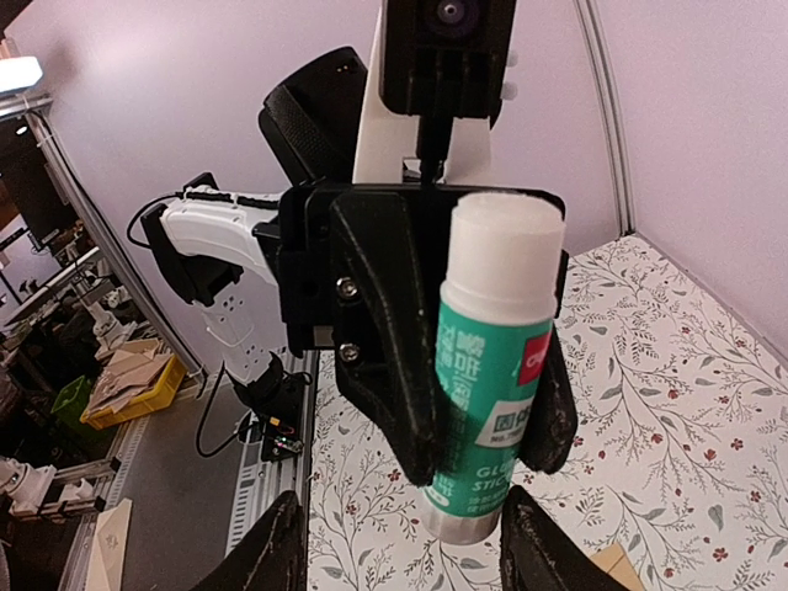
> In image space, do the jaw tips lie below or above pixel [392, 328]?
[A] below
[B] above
A
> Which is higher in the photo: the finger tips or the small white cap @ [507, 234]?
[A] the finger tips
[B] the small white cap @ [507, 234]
B
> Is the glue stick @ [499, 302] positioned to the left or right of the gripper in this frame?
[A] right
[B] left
A
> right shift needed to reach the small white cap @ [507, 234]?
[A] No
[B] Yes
B
